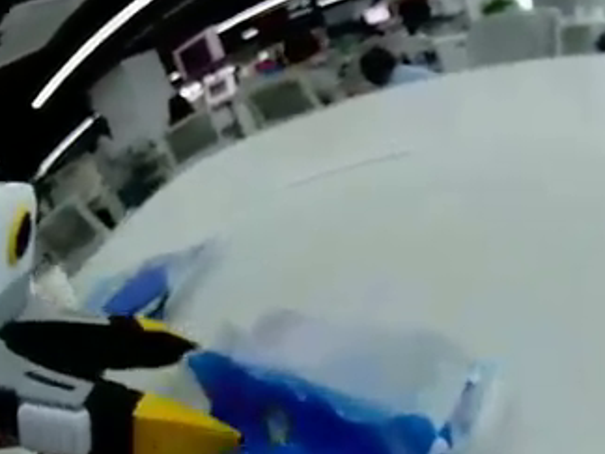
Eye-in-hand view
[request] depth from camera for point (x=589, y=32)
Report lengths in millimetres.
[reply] ~2164 millimetres.
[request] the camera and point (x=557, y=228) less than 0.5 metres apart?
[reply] Yes.
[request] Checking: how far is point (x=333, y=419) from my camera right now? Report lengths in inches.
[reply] ~5.1 inches.
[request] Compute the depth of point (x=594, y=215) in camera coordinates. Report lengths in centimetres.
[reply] ~20.9 centimetres.
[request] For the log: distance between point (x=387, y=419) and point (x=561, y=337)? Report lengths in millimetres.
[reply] ~95 millimetres.
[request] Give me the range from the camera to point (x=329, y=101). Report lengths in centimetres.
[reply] ~239.1 centimetres.
